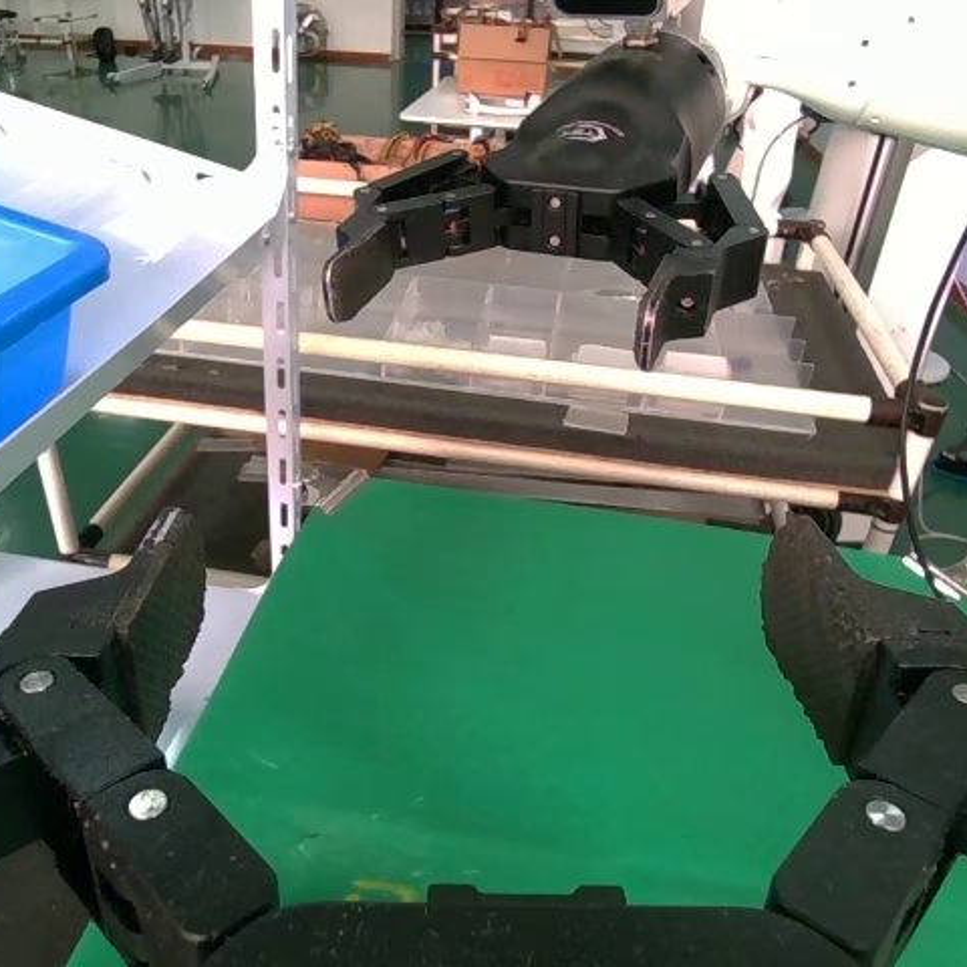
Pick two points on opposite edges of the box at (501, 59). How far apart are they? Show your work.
Actual span: about 27.1 cm
Edge pixels: (458, 59), (549, 61)
Span in pixels = sqrt((549 - 458)^2 + (61 - 59)^2) = 91 px
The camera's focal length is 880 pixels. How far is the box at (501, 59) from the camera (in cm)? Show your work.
Distance from the camera = focal length * actual span / span in pixels = 880 * 27.1 / 91 = 262.1 cm
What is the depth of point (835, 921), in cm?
7.2
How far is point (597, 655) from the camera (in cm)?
68.0
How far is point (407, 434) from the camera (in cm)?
104.8
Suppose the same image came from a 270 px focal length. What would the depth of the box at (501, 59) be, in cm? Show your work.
Distance from the camera = focal length * actual span / span in pixels = 270 * 27.1 / 91 = 80.4 cm
